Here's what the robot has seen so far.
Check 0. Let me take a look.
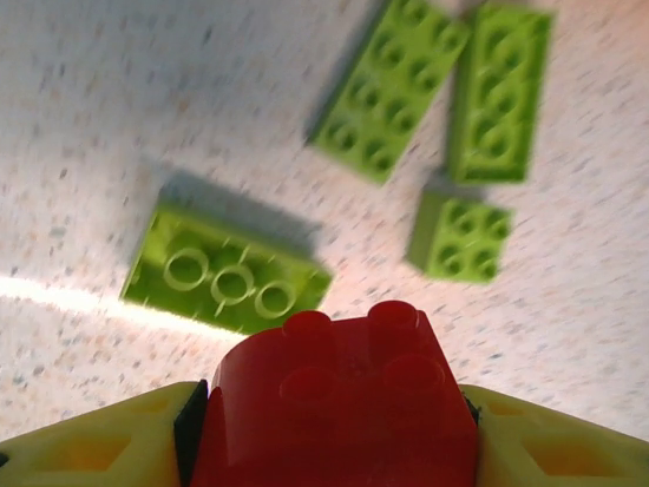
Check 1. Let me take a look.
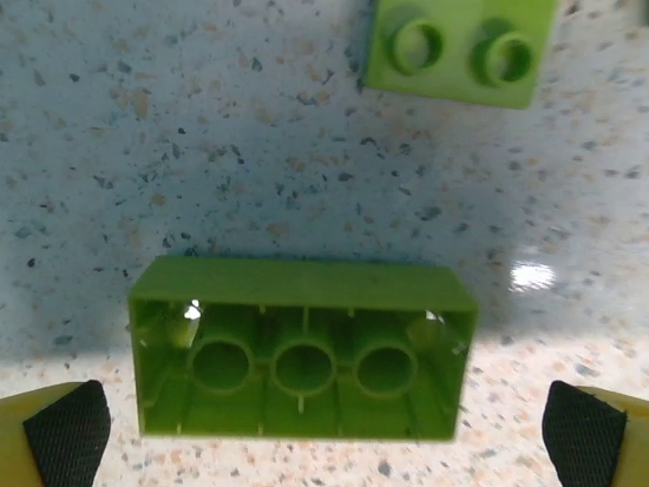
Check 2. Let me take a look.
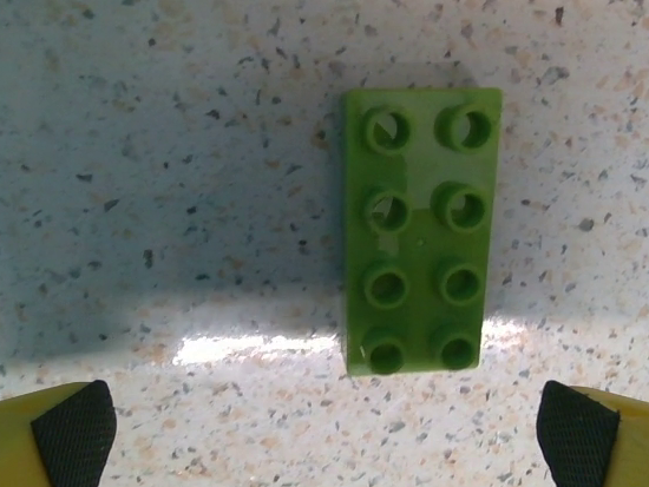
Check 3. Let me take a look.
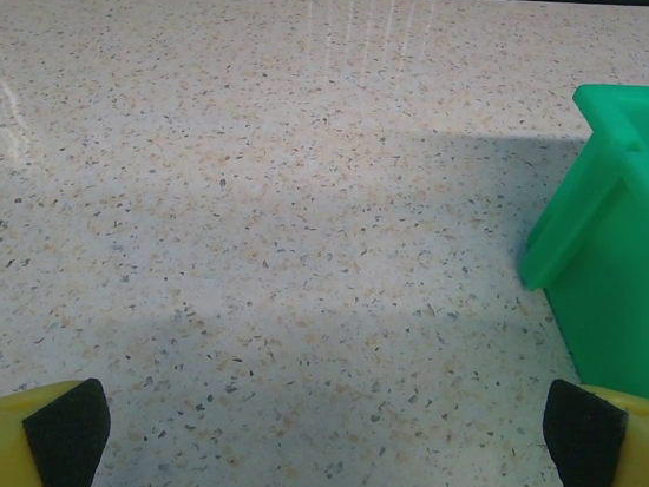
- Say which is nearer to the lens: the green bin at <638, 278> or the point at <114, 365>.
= green bin at <638, 278>
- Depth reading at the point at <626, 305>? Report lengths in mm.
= 146
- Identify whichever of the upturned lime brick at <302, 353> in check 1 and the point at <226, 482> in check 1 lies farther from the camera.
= point at <226, 482> in check 1
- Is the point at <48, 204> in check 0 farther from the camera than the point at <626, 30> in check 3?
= no
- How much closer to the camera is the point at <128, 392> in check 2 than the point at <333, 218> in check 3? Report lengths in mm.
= 111
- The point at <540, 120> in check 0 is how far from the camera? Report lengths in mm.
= 193
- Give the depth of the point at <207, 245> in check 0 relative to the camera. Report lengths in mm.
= 149
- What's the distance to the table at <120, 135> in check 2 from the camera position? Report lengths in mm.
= 96
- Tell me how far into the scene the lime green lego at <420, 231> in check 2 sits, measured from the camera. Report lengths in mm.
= 98
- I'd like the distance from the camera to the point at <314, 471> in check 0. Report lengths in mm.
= 70
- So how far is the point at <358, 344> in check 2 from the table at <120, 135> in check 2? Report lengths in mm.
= 69
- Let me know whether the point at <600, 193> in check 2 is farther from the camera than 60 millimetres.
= yes
